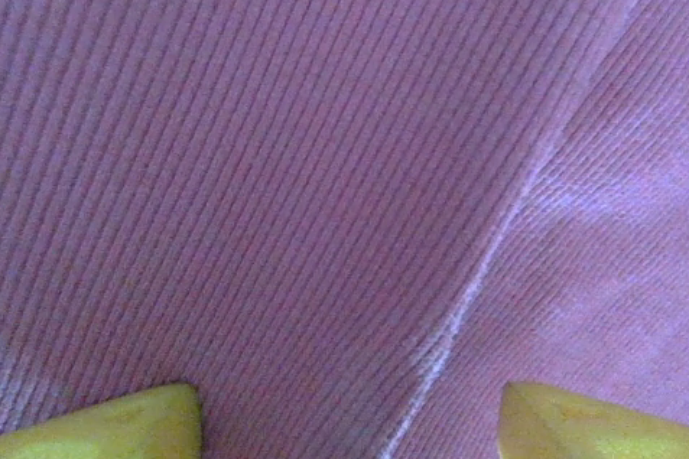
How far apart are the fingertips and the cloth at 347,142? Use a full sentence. The straight-line distance between the gripper tips and the cloth at 347,142 is 4.5 cm.
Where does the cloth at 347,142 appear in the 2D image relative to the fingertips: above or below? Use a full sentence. In the 2D image, the cloth at 347,142 is above the fingertips.
